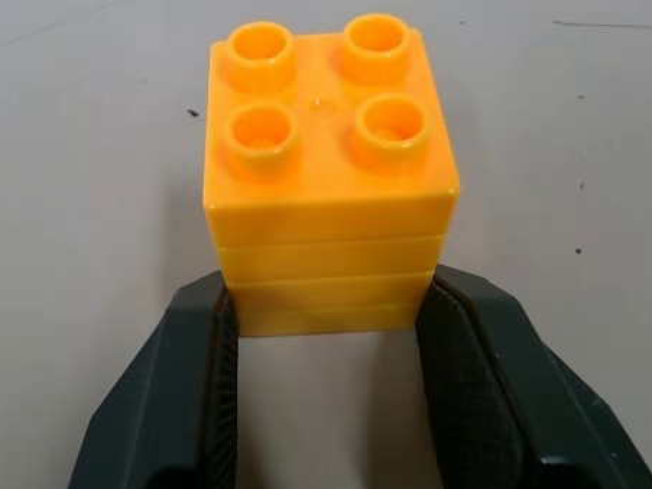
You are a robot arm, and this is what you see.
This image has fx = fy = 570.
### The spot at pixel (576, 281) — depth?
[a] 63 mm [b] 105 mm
[b] 105 mm

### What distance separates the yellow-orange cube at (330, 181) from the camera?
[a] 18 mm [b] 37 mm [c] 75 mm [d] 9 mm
[c] 75 mm

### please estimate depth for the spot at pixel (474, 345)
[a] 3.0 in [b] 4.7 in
[a] 3.0 in

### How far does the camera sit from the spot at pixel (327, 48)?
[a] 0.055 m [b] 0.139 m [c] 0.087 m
[c] 0.087 m

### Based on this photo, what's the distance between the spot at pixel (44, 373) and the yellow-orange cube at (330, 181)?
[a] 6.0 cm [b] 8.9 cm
[a] 6.0 cm

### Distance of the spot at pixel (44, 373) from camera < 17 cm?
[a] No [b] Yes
[b] Yes

